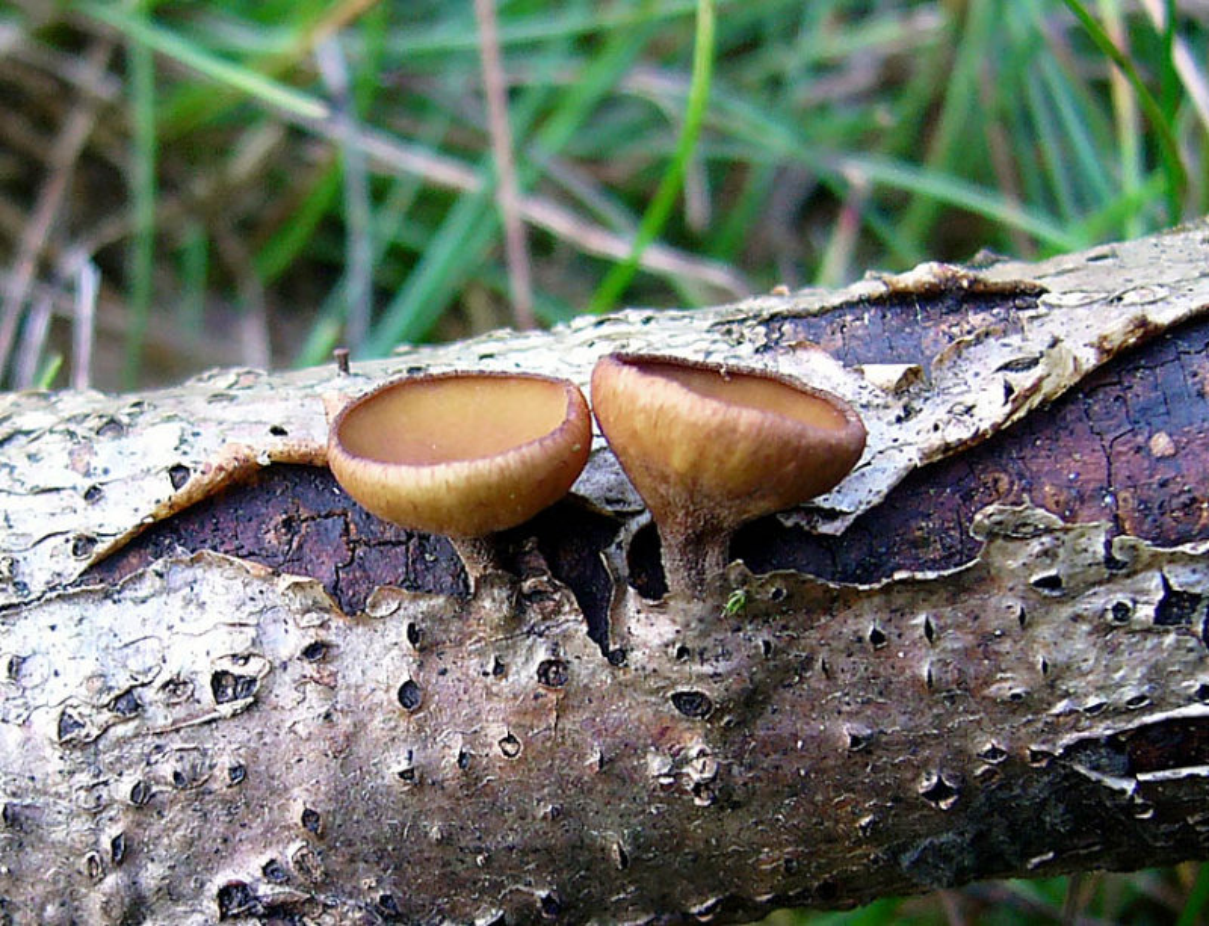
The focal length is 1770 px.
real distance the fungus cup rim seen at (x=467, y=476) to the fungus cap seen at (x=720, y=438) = 1.0 cm
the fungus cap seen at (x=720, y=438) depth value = 6.7 cm
